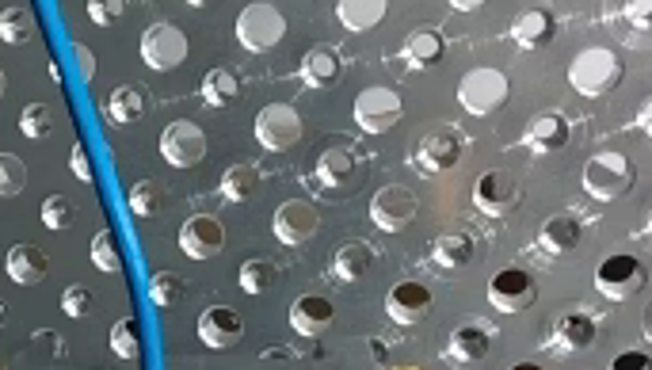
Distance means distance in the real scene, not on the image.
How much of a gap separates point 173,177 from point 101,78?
0.083 feet

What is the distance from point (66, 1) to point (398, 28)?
0.067m

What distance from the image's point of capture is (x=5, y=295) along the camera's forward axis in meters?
0.245

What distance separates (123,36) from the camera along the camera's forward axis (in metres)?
0.232

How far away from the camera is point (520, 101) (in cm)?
22.8

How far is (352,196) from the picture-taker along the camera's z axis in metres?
0.234

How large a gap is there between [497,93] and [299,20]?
4.0 cm

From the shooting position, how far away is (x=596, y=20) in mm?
224

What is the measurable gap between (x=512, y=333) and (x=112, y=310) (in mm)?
83

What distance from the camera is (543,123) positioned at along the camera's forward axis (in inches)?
9.03

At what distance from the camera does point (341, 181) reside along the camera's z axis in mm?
234

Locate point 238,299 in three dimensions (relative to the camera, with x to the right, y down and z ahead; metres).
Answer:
(-0.018, 0.024, 0.240)

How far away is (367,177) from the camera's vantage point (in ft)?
0.765

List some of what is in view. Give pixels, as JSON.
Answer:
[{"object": "blue cable", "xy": [70, 82]}]

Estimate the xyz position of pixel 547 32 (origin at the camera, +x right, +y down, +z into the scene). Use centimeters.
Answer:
(4.1, -2.8, 22.5)
